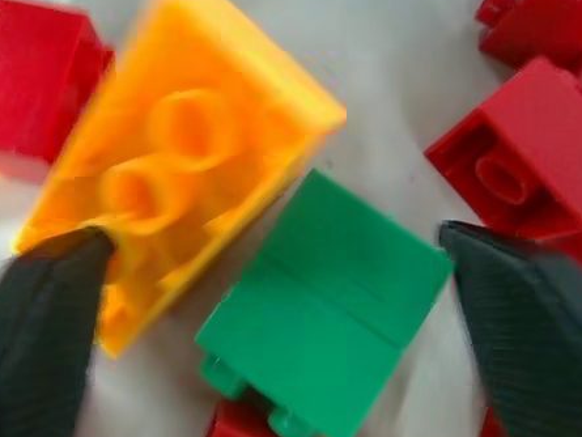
Give the pixel coordinates of a large yellow-orange brick. (Use N/A if it's out of view.)
Answer: 178,152
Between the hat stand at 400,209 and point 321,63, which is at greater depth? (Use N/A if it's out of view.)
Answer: N/A
Report the depth value at point 192,11. Give it in centimetres.
Answer: 8.4
